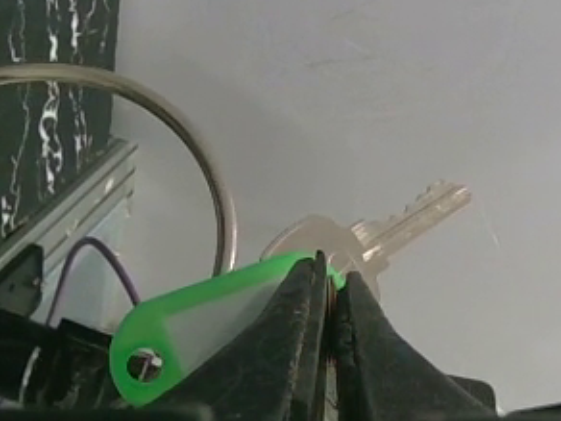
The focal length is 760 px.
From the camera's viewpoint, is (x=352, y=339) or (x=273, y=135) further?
(x=273, y=135)

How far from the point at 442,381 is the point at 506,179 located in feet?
2.15

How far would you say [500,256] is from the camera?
75.5cm

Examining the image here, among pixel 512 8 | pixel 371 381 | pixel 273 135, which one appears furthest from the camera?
pixel 273 135

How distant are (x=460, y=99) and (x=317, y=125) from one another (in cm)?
14.1

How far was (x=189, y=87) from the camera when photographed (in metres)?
0.75

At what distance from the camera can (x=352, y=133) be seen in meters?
0.73

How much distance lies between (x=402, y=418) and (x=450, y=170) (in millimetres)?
666

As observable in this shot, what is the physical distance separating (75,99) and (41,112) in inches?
2.23

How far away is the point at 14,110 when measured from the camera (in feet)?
1.86

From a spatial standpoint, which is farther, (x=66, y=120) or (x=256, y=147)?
(x=256, y=147)

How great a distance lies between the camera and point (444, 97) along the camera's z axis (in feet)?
2.25

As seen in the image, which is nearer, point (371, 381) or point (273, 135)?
point (371, 381)

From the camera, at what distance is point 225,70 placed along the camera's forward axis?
2.409ft

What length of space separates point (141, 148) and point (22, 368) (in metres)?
0.31

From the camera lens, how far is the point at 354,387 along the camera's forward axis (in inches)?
3.40

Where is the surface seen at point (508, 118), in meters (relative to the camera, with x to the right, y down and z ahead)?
(0.210, -0.085, 0.680)

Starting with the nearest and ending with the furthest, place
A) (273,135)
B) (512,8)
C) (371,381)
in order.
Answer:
1. (371,381)
2. (512,8)
3. (273,135)

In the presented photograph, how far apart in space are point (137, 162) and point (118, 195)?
0.04m

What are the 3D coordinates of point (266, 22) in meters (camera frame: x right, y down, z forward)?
(-0.013, -0.175, 0.697)

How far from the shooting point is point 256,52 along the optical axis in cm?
71.6

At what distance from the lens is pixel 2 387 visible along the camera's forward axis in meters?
0.56

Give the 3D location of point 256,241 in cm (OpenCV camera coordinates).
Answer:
(-2.5, 3.3, 83.0)
